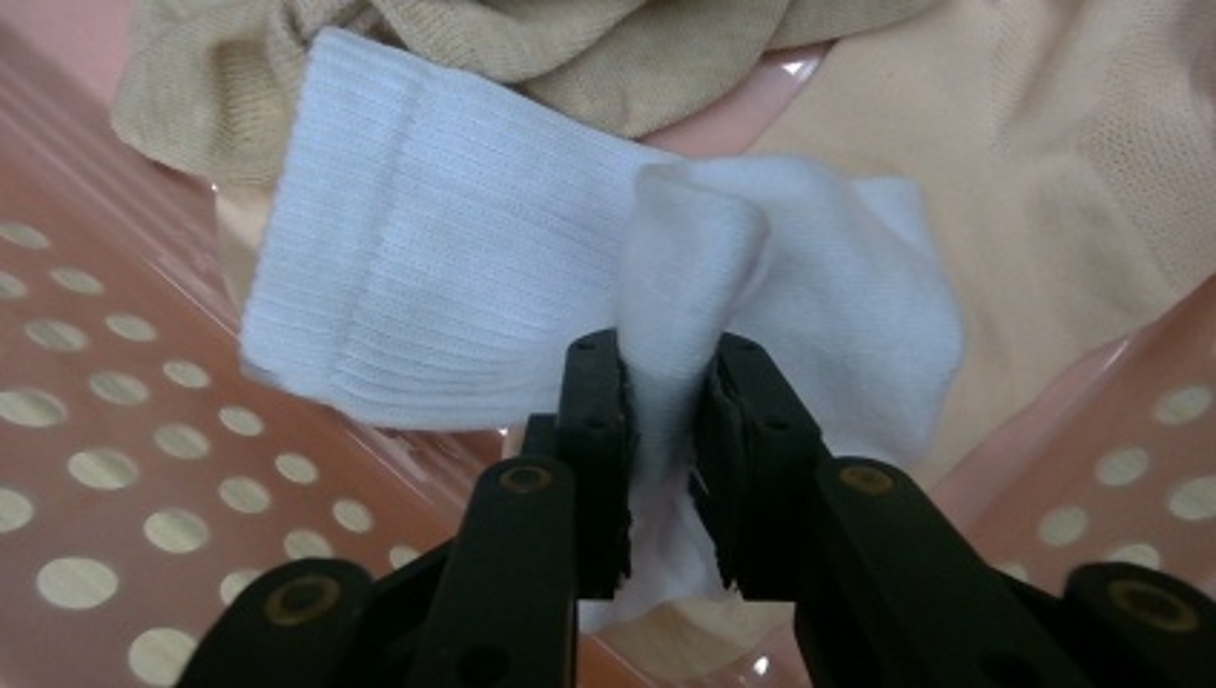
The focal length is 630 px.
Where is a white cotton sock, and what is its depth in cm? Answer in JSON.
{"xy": [437, 279], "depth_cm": 10.7}
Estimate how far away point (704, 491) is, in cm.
9.0
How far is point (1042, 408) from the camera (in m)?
0.132
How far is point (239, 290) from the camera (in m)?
0.141
